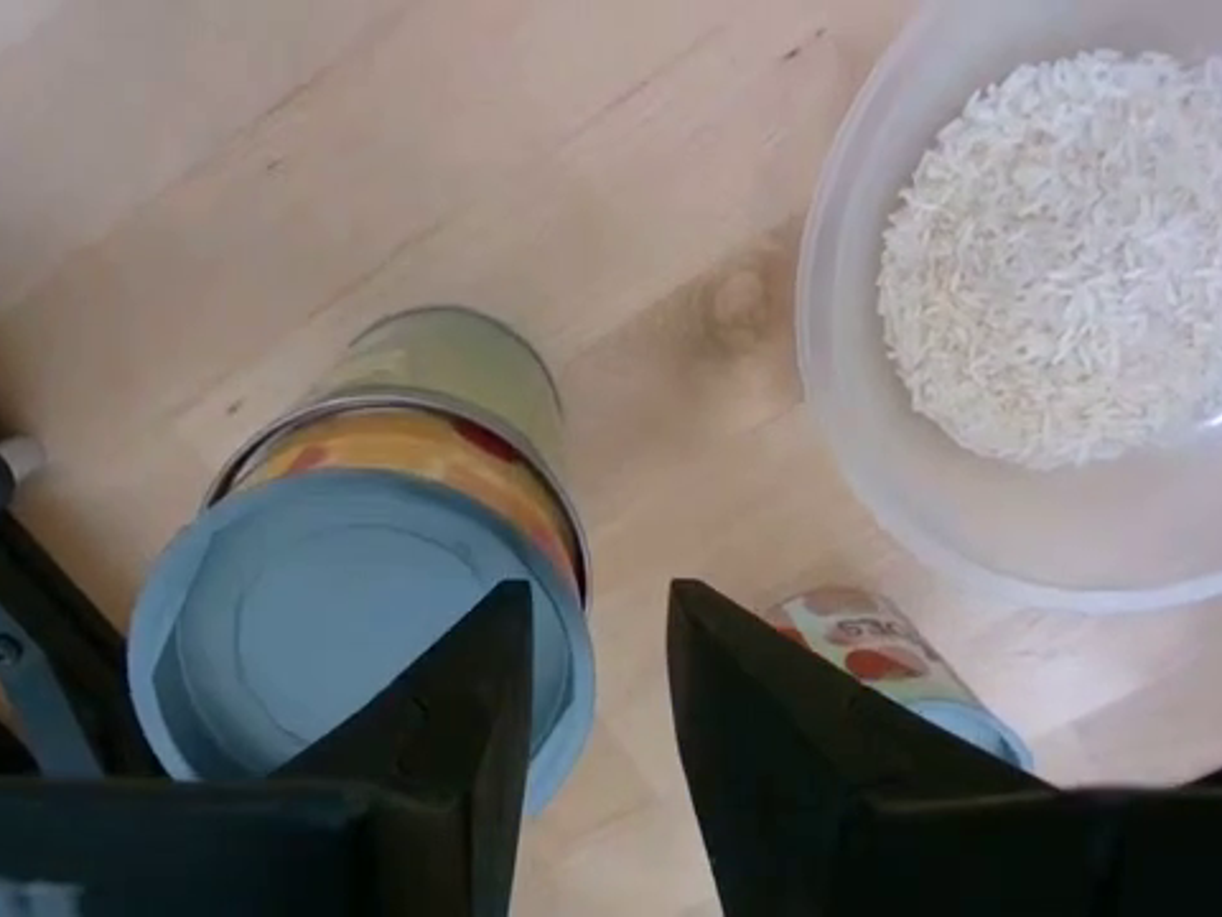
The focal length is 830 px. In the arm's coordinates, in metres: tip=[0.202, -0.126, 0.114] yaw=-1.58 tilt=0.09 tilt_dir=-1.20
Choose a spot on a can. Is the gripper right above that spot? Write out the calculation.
Can: pixel (849, 625)
Where the gripper would land: (522, 398)
Error right in the picture ≈ 0.088 m
Error up in the picture ≈ -0.059 m
Picture right, in the arm's axes = (cos(yaw), sin(yaw)) = (cos(-1.58), sin(-1.58)) = (-0.009, -1.000)
Picture up, in the arm's axes = (-sin(yaw), cos(yaw)) = (1.000, -0.009)
Move = error right × picture right + error up × picture up = 0.088 × (-0.009, -1.000) + (-0.059) × (1.000, -0.009) = (-0.060, -0.087) m
Goal = tip + move = (0.202, -0.126) + (-0.060, -0.087) = (0.142, -0.213) m
Length of the move = √((-0.060)² + (-0.087)²) = 0.106 m
Lined up (within 0.02 m)? 0.106 ≥ 0.02, so no
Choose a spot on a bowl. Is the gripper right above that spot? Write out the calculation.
Bowl: pixel (1149, 531)
Where the gripper would land: (522, 398)
Error right in the picture ≈ 0.177 m
Error up in the picture ≈ -0.037 m
Picture right, in the arm's axes = (cos(yaw), sin(yaw)) = (cos(-1.58), sin(-1.58)) = (-0.009, -1.000)
Picture up, in the arm's axes = (-sin(yaw), cos(yaw)) = (1.000, -0.009)
Move = error right × picture right + error up × picture up = 0.177 × (-0.009, -1.000) + (-0.037) × (1.000, -0.009) = (-0.039, -0.177) m
Goal = tip + move = (0.202, -0.126) + (-0.039, -0.177) = (0.163, -0.303) m
Length of the move = √((-0.039)² + (-0.177)²) = 0.181 m
Lined up (within 0.02 m)? 0.181 ≥ 0.02, so no
